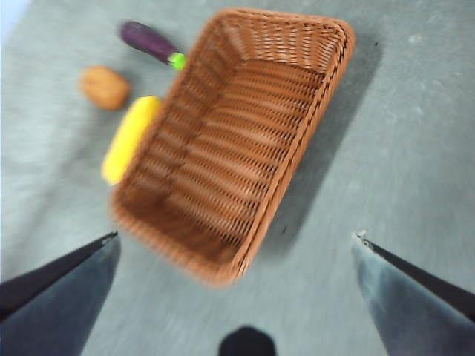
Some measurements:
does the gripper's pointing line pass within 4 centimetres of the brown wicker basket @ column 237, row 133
Yes.
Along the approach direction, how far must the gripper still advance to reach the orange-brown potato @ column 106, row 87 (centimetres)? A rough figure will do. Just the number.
38
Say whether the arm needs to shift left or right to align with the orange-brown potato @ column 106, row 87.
left
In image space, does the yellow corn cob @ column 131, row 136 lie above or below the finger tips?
Above.
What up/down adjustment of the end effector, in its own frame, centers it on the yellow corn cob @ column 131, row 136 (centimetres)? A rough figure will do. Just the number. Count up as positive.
-4
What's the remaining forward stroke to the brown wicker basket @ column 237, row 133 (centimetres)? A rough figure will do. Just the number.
29
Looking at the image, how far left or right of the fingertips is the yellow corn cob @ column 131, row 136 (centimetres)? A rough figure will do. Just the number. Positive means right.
-15
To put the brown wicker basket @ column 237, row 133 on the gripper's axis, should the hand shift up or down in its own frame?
down
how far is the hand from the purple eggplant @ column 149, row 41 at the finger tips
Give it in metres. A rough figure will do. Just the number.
0.44
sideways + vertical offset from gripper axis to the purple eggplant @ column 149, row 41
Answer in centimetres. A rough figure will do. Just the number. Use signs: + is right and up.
-14, 8
